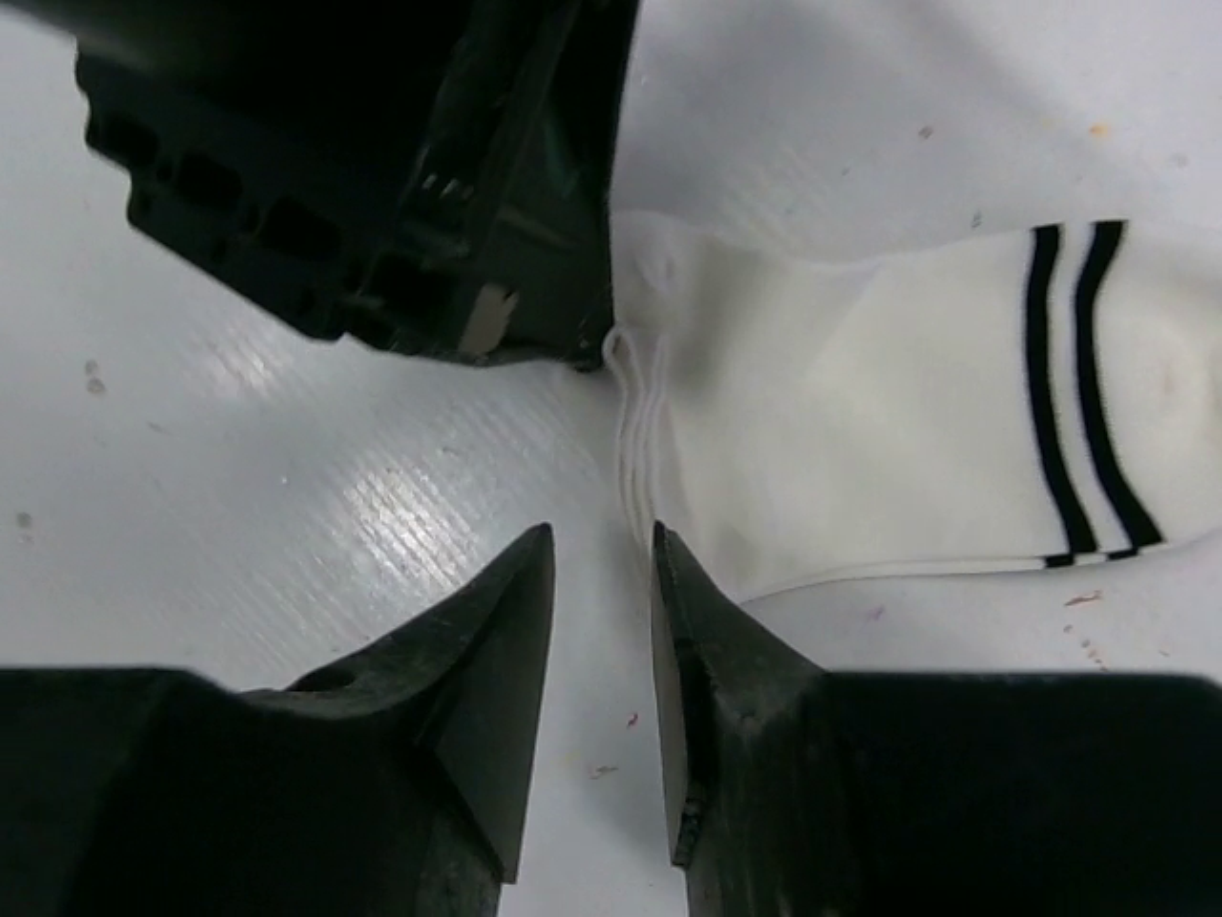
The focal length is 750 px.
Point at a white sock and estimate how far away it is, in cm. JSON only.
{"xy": [999, 402], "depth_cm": 18.1}
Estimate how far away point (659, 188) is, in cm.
18.6
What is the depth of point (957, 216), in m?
0.183
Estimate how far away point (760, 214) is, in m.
0.185
